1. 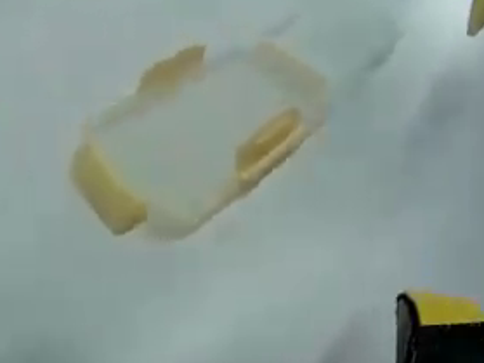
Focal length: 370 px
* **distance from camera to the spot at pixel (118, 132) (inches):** 9.8
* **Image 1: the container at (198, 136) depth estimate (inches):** 10.0
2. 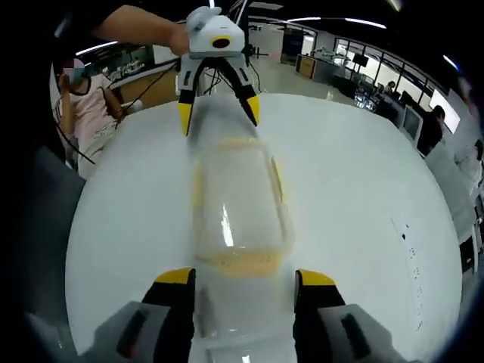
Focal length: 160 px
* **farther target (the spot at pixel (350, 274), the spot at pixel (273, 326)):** spot at pixel (350, 274)
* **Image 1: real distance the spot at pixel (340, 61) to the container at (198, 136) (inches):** 6.6
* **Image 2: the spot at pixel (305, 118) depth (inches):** 13.5
